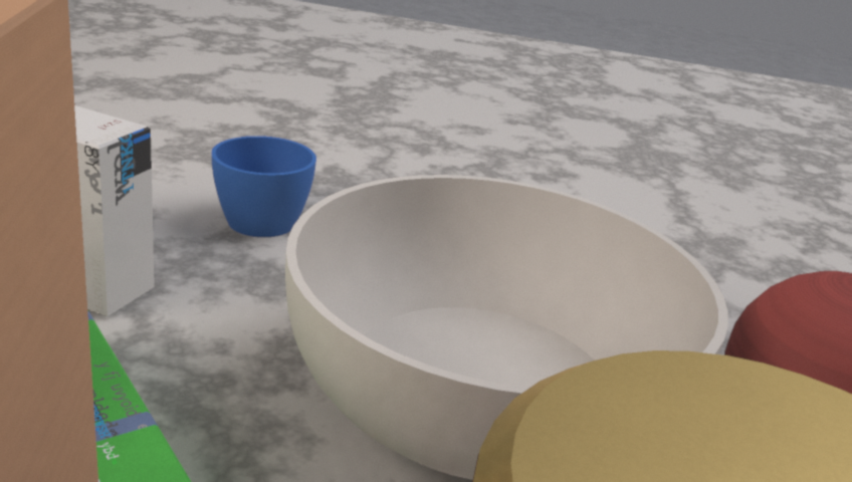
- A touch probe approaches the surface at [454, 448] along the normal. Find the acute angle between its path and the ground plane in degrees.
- 17°
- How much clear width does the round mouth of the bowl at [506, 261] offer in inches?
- 5 in
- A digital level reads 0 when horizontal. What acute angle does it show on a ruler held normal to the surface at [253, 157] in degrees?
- 8°
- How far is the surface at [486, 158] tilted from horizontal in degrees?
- 0°
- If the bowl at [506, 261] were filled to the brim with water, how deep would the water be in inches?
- 2 in
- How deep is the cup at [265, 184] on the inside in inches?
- 1 in
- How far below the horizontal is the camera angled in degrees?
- 27°
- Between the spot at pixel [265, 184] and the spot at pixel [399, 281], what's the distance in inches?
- 3 in
